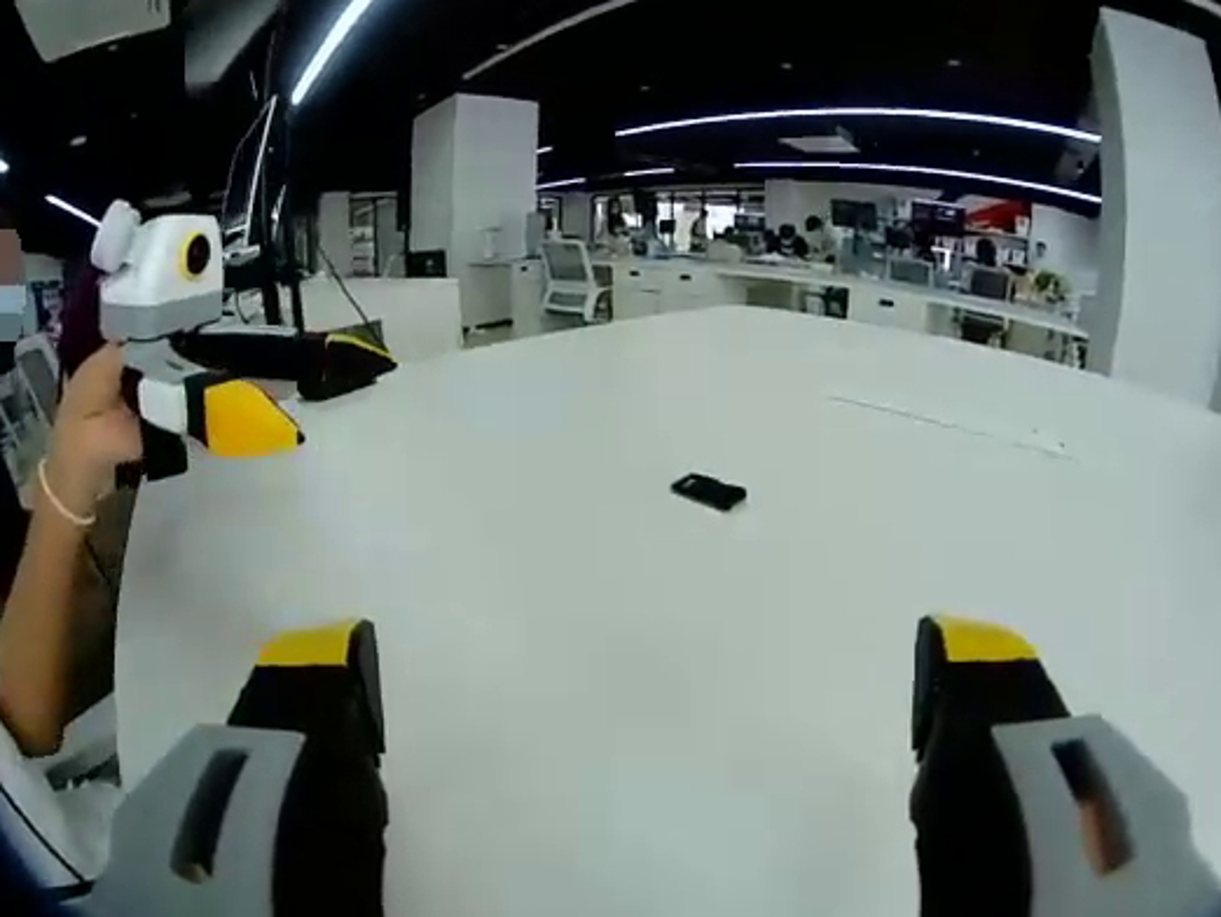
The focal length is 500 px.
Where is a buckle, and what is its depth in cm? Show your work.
Position in the image: (707, 492)
Opposite edges: (674, 480), (739, 502)
Span in the image = sqrt((739 - 674)^2 + (502 - 480)^2) = 69 px
Actual span: about 4.4 cm
Depth = focal length * actual span / span in the image = 500 * 4.4 / 69 = 31.9 cm
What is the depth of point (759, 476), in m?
0.33
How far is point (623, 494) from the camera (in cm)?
29.7
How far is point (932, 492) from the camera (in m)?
0.30
